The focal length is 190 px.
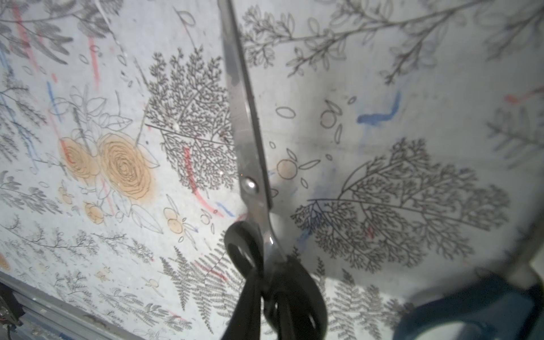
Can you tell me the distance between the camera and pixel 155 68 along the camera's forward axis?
8.5cm

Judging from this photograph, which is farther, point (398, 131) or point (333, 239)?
point (333, 239)

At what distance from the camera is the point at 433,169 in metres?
0.068

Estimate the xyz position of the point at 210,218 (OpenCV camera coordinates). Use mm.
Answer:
(-33, 26, 108)

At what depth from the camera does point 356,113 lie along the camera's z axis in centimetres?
6.9

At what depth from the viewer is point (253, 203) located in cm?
9.2

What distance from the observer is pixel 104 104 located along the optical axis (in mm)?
101

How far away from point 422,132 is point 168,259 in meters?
0.157

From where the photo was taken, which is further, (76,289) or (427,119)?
(76,289)

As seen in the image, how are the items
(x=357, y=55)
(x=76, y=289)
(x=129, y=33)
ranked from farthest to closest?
1. (x=76, y=289)
2. (x=129, y=33)
3. (x=357, y=55)

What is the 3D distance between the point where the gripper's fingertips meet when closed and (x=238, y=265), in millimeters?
19

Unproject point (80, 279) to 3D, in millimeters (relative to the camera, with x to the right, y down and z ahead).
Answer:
(-184, 99, 186)

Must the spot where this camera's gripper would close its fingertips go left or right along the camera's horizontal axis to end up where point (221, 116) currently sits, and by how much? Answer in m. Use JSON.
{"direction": "left", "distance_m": 0.022}

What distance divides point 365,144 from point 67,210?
213mm

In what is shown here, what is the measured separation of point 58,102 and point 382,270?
19.4cm

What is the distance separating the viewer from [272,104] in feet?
0.250

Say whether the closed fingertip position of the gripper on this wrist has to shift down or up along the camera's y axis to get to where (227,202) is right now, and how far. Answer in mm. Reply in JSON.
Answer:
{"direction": "up", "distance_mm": 35}

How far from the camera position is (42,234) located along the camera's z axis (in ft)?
0.575

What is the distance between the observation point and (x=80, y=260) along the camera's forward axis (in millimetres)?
173

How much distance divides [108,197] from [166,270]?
62mm

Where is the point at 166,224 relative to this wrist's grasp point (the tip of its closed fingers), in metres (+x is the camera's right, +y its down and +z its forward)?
(-0.066, -0.018, 0.025)

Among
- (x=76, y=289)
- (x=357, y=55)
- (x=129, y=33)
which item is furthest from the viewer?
(x=76, y=289)

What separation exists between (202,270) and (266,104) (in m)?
0.108

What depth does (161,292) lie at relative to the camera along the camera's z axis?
15.1 cm

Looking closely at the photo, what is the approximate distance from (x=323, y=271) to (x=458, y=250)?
5.5 cm

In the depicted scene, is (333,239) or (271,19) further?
(333,239)

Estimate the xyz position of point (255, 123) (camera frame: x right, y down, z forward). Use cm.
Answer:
(-0.6, -1.8, 8.1)
